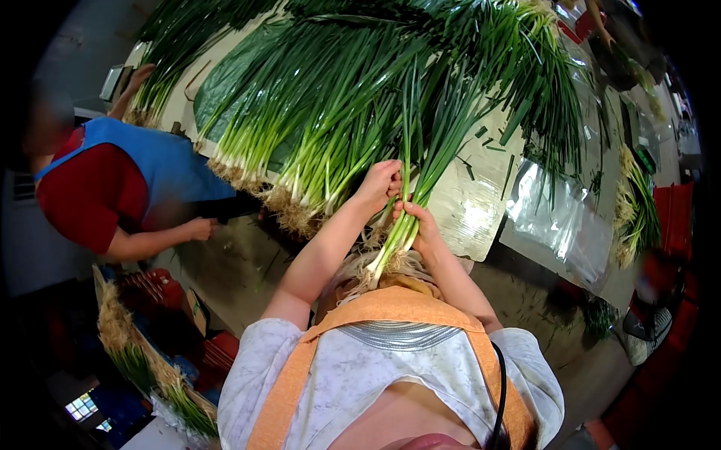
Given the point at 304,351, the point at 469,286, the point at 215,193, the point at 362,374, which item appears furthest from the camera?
the point at 215,193

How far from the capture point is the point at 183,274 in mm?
1658

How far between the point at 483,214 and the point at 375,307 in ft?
1.47

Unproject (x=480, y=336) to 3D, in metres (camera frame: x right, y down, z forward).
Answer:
(0.148, 0.134, 0.221)

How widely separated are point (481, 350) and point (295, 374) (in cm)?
20.5

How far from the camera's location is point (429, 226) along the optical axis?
1.343ft

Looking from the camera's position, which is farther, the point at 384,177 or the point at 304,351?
the point at 384,177

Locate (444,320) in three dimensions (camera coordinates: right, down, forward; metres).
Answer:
(0.104, 0.113, 0.239)

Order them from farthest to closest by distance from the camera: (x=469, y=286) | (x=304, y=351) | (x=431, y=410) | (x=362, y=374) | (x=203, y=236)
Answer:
(x=203, y=236) → (x=469, y=286) → (x=304, y=351) → (x=362, y=374) → (x=431, y=410)

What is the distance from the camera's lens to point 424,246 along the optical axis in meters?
0.42

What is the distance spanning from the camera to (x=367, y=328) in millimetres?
249

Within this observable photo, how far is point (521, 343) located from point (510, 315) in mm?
1438

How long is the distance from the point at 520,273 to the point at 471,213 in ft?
3.94

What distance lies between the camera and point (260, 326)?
0.28 meters

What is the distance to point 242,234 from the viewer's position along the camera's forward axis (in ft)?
5.01

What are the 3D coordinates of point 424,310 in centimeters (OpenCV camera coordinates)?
(8.3, 10.5, 25.6)

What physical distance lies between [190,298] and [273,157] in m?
1.88

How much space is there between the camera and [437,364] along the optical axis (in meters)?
0.20

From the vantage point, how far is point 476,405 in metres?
0.15

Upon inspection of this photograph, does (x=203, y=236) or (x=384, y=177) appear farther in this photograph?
(x=203, y=236)

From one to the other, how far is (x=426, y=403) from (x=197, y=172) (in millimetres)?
913

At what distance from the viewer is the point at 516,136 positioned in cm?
52.0
